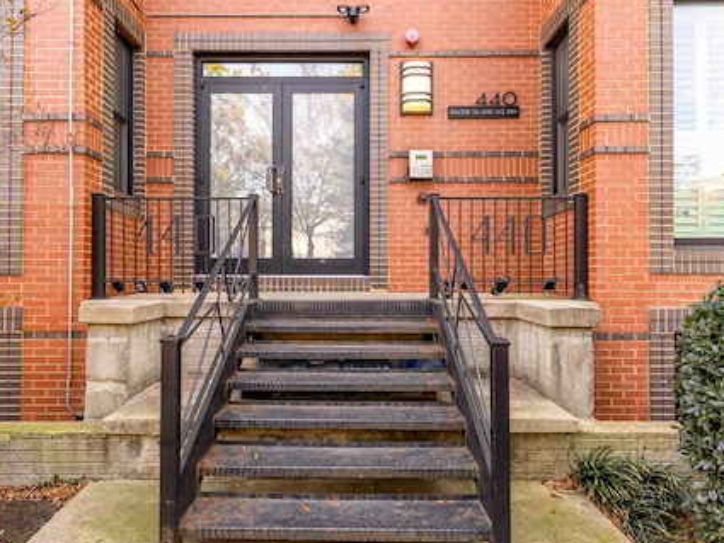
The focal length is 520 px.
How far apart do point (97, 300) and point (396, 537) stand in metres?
3.08

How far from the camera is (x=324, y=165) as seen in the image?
613cm

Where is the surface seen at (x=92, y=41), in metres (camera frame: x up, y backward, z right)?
(2.03, -4.69, -2.38)

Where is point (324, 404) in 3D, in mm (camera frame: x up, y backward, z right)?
(-892, -3498, -251)

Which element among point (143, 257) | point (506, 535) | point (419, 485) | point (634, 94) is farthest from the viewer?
point (143, 257)

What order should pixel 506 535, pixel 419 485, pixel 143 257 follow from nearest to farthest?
1. pixel 506 535
2. pixel 419 485
3. pixel 143 257

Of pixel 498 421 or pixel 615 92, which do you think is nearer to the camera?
pixel 498 421

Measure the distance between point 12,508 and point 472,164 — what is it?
5.10 metres

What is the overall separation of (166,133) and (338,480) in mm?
4337

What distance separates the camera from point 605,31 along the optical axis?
14.4 ft

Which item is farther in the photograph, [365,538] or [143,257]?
[143,257]

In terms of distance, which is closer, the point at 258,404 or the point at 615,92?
the point at 258,404

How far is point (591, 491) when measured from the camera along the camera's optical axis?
11.0 feet

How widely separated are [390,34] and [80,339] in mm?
4468

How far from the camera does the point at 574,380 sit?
12.9 ft

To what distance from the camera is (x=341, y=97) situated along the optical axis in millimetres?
6101

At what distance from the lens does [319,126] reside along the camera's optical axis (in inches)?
241

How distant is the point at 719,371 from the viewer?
2698 mm

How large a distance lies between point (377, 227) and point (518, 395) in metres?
2.59

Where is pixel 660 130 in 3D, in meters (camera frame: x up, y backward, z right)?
(1.17, -4.38, 2.48)

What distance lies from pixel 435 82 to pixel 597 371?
11.6ft

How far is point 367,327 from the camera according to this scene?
402 centimetres

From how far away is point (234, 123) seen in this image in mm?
6086
